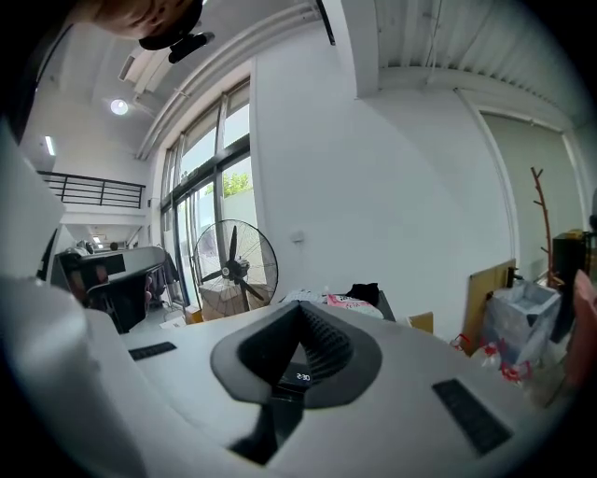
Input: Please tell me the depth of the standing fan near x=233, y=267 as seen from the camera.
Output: 106.6 cm
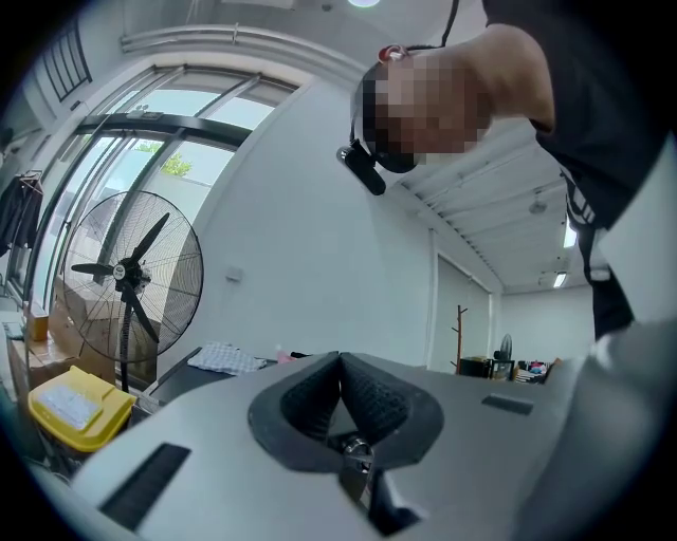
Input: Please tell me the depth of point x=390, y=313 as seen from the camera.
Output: 141.4 cm
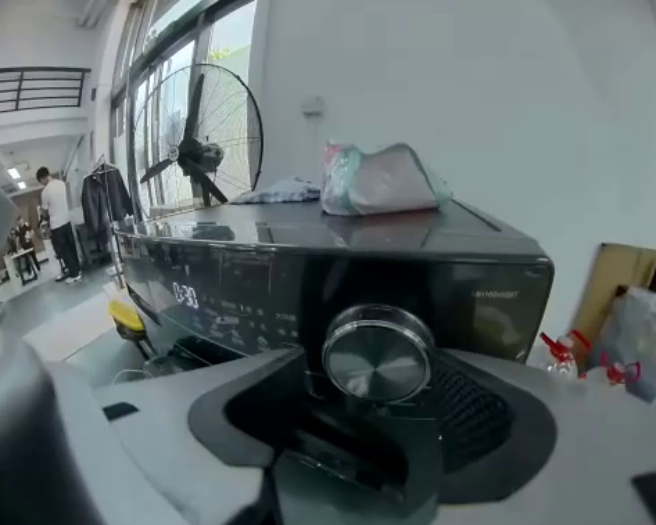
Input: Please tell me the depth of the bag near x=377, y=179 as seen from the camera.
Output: 18.4 cm
